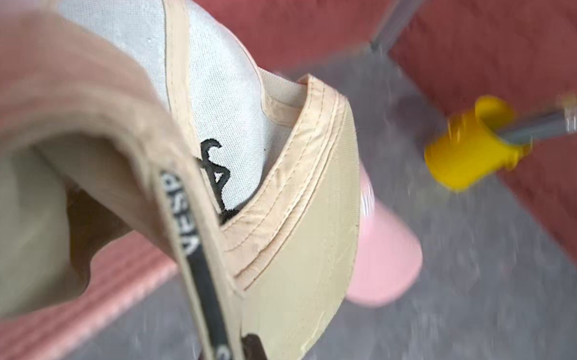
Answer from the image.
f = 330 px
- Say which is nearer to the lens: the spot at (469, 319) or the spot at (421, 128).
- The spot at (469, 319), by the look of it.
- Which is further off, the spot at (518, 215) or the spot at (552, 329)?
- I'd go with the spot at (518, 215).
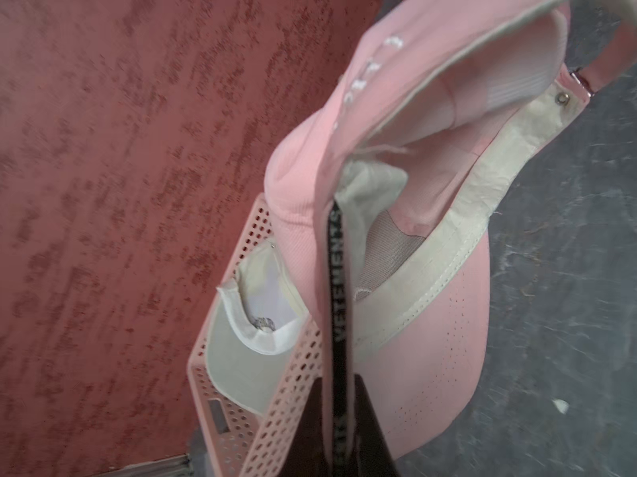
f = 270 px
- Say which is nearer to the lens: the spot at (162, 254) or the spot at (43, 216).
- The spot at (43, 216), by the look of it.
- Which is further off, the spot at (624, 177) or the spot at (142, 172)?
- I'd go with the spot at (142, 172).
